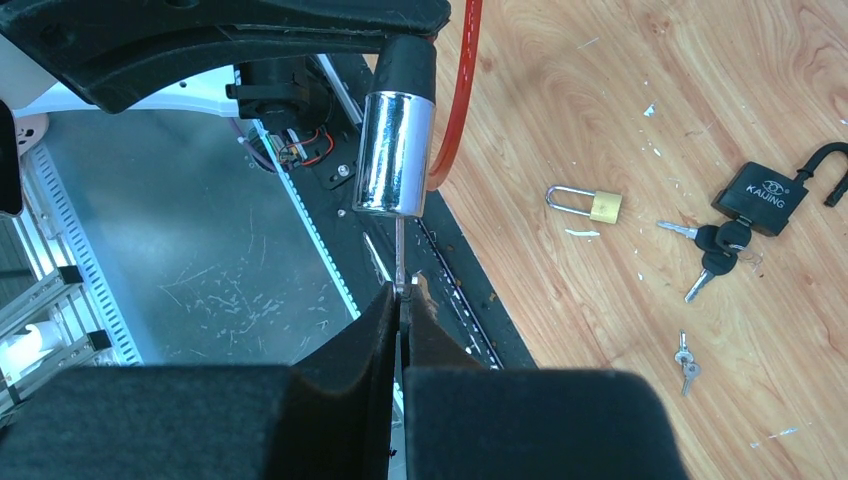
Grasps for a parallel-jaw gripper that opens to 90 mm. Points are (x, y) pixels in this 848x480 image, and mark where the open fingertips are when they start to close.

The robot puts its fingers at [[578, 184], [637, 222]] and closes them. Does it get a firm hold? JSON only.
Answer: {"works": true}

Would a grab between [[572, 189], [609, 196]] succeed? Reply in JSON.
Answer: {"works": false, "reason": "finger_hits_object"}

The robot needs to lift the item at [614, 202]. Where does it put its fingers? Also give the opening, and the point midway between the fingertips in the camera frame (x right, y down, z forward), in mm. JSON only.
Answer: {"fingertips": [[580, 202], [627, 213]], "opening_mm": 47, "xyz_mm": [188, -30, 438]}

